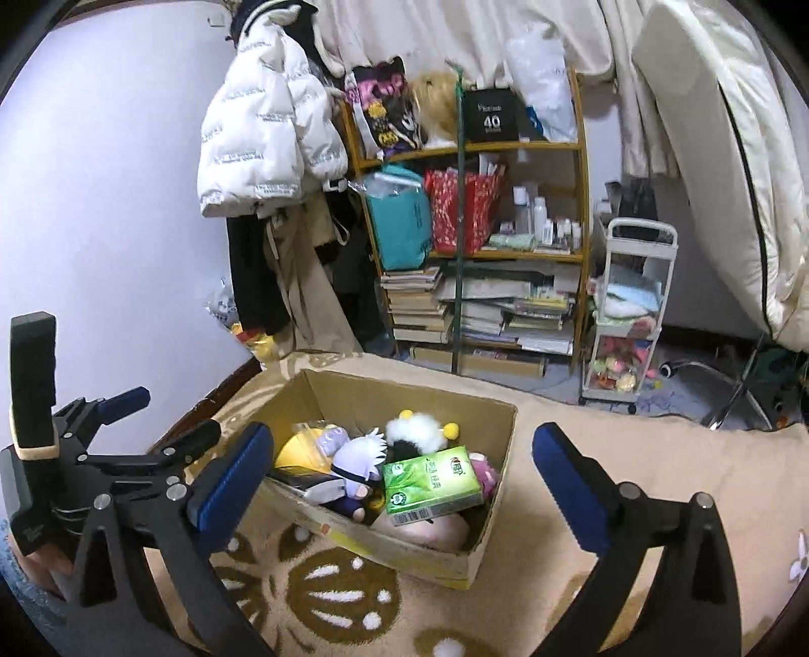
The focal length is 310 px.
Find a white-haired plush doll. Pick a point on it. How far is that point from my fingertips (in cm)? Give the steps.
Where the fingertips would meet: at (405, 421), depth: about 12.9 cm
White-haired plush doll: at (414, 434), depth: about 28.2 cm
Forward = object depth - fingertip depth = 28.2 - 12.9 = 15.3 cm
Right of the fingertips: about 0.9 cm
Down from the fingertips: about 5.6 cm
Total distance = sqrt(forward^2 + right^2 + down^2) = sqrt(15.3^2 + 0.9^2 + 5.6^2) = 16.3 cm
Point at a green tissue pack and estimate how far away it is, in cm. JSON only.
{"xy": [436, 484], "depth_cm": 21.9}
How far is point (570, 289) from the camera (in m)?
0.891
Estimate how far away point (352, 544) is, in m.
0.224
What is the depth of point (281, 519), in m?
0.288
